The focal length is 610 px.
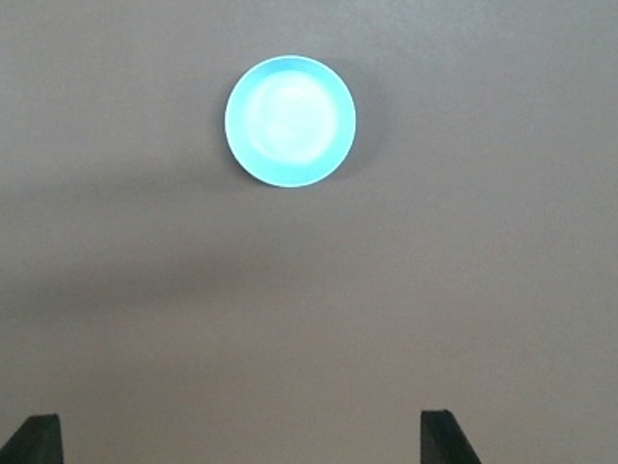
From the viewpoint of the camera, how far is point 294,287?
2.098 ft

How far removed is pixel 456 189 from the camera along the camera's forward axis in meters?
0.62

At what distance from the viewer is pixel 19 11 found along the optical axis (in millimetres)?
564

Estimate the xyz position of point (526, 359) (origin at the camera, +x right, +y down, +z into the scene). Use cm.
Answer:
(23.0, 13.5, 66.4)

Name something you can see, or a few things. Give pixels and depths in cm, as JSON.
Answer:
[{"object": "blue bowl", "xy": [293, 121], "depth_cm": 58.9}]

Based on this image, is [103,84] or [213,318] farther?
[213,318]

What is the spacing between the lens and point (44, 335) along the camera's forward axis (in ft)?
2.13

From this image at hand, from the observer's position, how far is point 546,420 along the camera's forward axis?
2.238ft

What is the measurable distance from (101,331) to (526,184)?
466mm

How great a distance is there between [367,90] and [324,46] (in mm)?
59

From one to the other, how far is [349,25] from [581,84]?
0.23 m

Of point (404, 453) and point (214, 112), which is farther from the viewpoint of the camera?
point (404, 453)

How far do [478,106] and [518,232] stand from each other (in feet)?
0.44

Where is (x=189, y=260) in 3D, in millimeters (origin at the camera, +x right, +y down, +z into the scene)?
(-124, 29, 630)

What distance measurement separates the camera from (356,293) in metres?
0.64

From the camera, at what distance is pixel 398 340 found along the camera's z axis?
2.151 feet

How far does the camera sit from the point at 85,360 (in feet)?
2.15

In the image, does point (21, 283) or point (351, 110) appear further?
point (21, 283)
